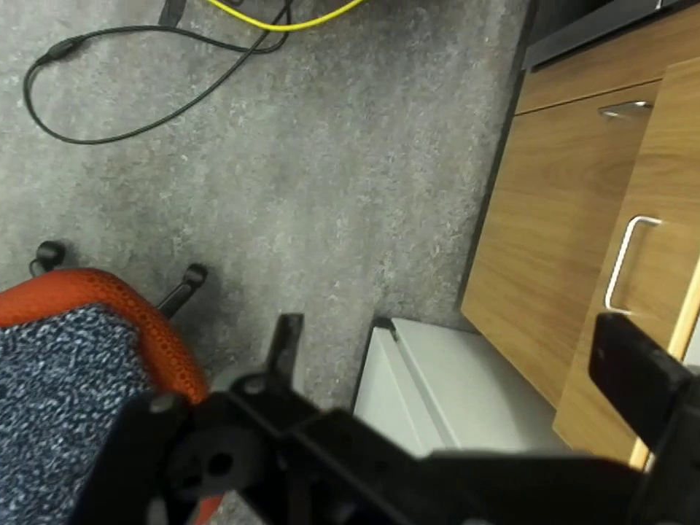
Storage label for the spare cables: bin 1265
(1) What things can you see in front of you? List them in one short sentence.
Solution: I can see a chair, wooden cabinets with metal handles, a white cabinet or appliance, and some cables on a gray floor.
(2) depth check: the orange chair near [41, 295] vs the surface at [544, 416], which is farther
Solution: surface at [544, 416]
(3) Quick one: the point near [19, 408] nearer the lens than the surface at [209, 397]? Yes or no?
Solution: no
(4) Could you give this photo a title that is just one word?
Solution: Office
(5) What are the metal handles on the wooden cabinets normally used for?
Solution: They are used for pulling the cabinet doors or drawers open and closed.
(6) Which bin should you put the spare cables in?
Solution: Bin 1265
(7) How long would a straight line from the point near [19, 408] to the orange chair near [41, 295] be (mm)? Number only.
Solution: 165
